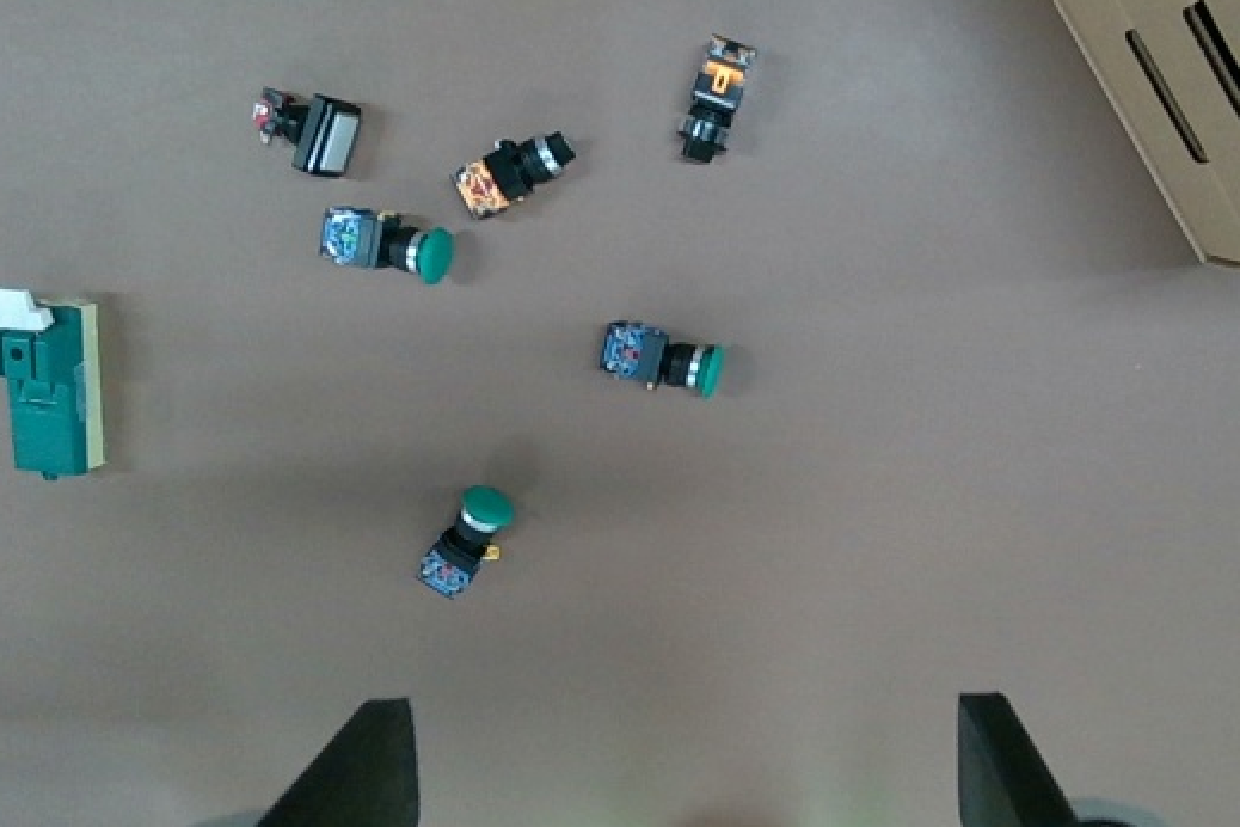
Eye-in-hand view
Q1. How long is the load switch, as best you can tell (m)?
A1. 0.125

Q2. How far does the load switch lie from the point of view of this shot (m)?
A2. 0.620

